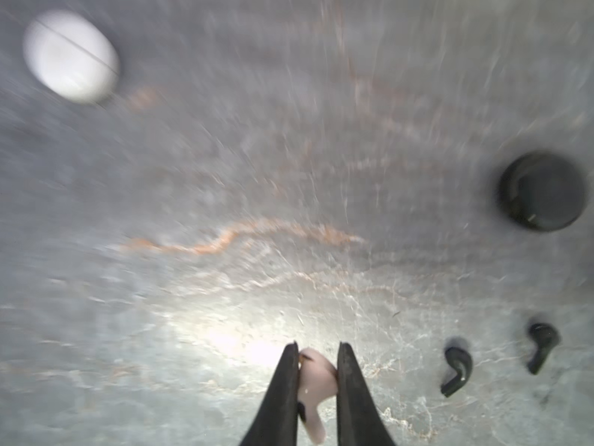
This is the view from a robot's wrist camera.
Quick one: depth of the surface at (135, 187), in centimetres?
19.2 centimetres.
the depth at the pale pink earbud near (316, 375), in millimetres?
89 millimetres.
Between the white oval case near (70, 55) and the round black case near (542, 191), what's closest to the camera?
The round black case.
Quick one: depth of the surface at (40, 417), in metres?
0.204 metres.
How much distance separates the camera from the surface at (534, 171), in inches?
5.8 inches.
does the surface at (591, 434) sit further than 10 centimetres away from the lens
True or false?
True.
